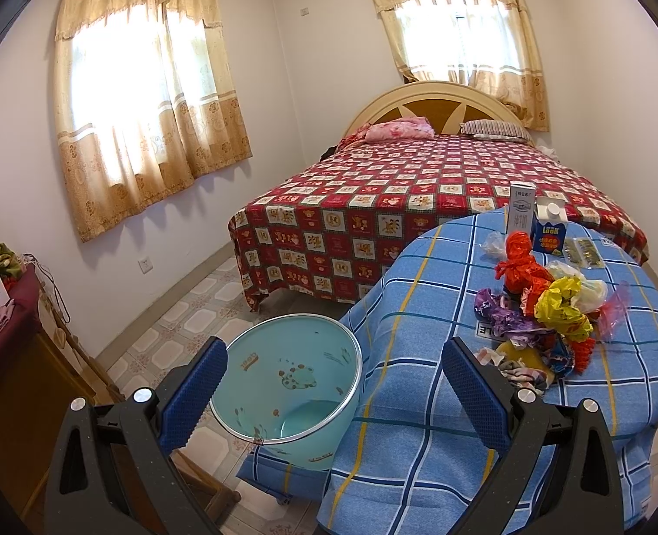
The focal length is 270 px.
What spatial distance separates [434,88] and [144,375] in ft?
10.240

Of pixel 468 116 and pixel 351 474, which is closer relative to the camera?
pixel 351 474

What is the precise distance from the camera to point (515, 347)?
0.235 m

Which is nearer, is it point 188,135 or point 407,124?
point 188,135

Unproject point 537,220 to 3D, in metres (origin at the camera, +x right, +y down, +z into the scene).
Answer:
(0.402, -0.090, 0.396)

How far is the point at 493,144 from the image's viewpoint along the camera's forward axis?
1.567m

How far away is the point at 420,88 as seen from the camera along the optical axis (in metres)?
2.026

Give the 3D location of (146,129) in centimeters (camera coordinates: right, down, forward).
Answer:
(-111.2, -83.2, 118.3)

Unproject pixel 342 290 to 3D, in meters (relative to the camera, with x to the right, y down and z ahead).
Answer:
(0.054, 0.092, 1.075)

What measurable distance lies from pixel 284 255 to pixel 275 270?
0.118 m

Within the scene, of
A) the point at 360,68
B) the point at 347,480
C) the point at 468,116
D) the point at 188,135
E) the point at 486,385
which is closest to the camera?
the point at 486,385

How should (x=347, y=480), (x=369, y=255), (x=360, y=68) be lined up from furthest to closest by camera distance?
(x=360, y=68), (x=369, y=255), (x=347, y=480)

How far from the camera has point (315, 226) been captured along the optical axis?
95.7 centimetres

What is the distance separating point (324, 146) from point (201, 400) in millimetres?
3038

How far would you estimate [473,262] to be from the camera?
434 millimetres

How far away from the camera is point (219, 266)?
197.1cm

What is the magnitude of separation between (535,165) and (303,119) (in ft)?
8.008

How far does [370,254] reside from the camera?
92.5 cm

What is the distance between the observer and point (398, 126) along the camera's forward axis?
1985 mm

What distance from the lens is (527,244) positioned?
28.8 cm

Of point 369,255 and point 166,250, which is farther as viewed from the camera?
point 166,250

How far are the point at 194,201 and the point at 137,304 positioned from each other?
2.722ft

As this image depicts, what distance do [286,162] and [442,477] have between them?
2838 mm
